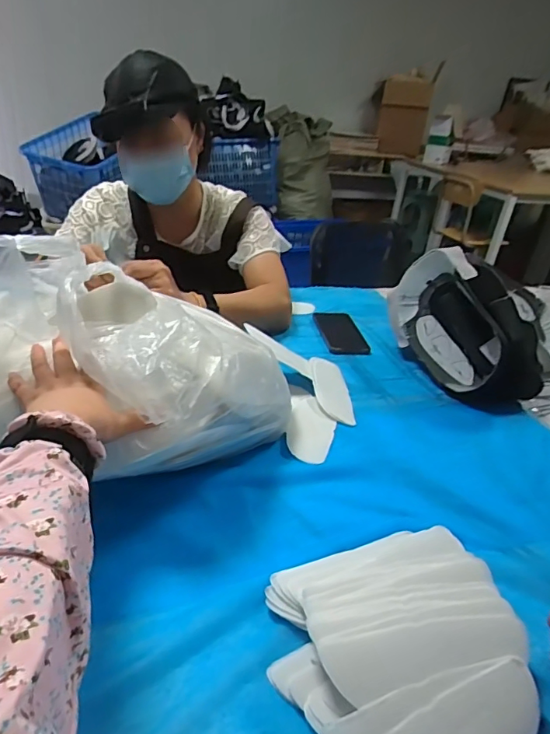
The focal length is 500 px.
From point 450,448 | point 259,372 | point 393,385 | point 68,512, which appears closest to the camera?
point 68,512

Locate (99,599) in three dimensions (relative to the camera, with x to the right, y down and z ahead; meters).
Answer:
(-0.155, 0.205, 0.416)

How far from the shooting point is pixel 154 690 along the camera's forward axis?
1.176 ft

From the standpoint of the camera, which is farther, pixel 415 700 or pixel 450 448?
pixel 450 448

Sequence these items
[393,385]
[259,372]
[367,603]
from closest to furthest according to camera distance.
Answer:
1. [367,603]
2. [259,372]
3. [393,385]

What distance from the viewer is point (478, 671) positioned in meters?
0.38

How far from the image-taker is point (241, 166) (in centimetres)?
275.7

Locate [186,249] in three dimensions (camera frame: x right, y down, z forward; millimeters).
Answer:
(-180, -234, 1010)

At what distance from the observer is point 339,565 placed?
18.11 inches

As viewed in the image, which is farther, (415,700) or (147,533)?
(147,533)

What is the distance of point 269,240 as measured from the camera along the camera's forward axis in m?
1.01

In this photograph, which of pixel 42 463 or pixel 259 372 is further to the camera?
pixel 259 372

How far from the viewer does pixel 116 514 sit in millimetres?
509

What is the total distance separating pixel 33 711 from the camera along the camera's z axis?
180 mm

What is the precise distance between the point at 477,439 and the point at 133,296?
18.91 inches

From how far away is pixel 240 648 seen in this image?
0.40m

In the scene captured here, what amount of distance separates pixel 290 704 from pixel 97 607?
0.587 feet

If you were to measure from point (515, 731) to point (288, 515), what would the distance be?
0.26 metres

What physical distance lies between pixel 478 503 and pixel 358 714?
1.017ft

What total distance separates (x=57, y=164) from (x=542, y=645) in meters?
2.70

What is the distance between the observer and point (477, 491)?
60.0 cm

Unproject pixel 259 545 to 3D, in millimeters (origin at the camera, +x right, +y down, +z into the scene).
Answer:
(-16, 179, 488)

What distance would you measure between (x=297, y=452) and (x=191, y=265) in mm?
541
